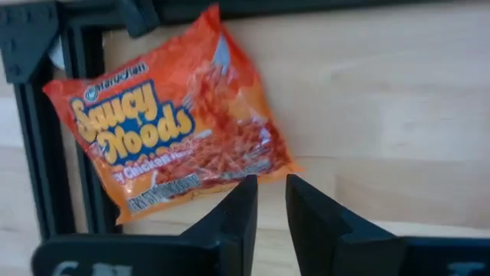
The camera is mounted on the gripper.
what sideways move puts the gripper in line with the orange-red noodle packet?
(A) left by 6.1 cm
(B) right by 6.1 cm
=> A
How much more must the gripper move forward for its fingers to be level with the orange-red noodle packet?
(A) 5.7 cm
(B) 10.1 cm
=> A
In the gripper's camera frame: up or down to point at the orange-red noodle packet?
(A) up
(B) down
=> A
